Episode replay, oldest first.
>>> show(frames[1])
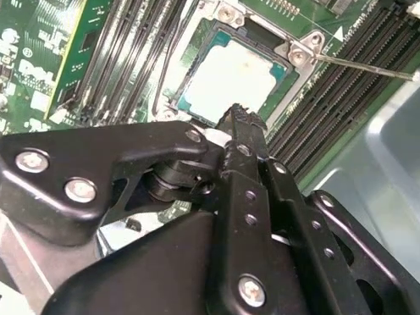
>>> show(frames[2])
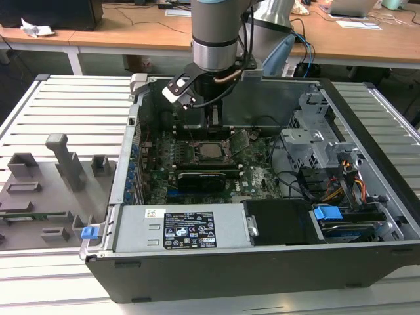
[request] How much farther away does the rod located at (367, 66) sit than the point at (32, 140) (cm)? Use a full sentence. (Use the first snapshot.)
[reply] The front-to-back separation from the point at (32, 140) back to the rod located at (367, 66) is 11.7 cm.
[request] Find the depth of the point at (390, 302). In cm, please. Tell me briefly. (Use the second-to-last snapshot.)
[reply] The point at (390, 302) sits 9.3 cm from the camera.
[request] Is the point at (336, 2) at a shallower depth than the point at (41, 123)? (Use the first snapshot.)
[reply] Yep.
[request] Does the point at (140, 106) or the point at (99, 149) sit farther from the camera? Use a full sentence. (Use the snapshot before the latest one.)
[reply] Ranking the point at (140, 106) and the point at (99, 149) by depth, the farther comes out as the point at (140, 106).
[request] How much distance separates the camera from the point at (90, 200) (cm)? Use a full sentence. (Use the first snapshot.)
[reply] The z-distance from the camera to the point at (90, 200) is 6.9 cm.
